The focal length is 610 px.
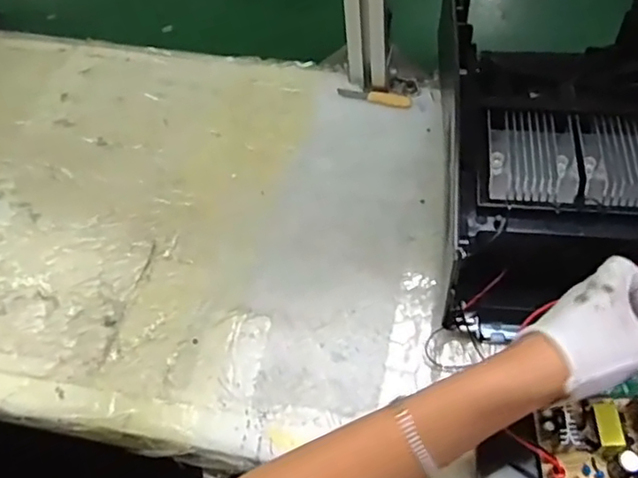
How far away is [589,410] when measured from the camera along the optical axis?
440 mm

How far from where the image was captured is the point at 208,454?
48.8cm

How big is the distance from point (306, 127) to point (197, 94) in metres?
0.134

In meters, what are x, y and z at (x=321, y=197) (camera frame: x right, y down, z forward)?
(0.004, -0.042, 0.597)

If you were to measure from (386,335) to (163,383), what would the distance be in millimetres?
183

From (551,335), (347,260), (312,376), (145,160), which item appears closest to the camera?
(551,335)

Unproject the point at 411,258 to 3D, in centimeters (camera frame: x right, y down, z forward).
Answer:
(8.5, 1.6, 55.6)

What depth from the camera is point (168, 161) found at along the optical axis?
641 mm

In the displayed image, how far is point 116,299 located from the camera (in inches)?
22.25

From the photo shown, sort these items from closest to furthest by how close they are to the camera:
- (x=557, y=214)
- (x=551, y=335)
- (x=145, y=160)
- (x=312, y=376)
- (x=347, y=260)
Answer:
(x=551, y=335) → (x=557, y=214) → (x=312, y=376) → (x=347, y=260) → (x=145, y=160)

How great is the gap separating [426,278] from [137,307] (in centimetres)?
25.2

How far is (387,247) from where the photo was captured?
56.5 centimetres

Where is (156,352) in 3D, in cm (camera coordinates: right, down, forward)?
(-13.2, 9.2, 53.5)

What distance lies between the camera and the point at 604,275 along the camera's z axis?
0.400 metres

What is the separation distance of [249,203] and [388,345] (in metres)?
0.195

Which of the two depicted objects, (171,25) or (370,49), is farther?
(171,25)

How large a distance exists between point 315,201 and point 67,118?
30.1 cm

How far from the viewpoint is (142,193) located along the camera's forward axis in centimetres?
62.1

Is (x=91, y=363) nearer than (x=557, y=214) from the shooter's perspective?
No

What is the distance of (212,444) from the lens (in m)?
0.490

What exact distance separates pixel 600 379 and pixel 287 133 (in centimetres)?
39.4

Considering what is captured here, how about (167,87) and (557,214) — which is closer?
(557,214)

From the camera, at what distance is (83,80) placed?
710mm
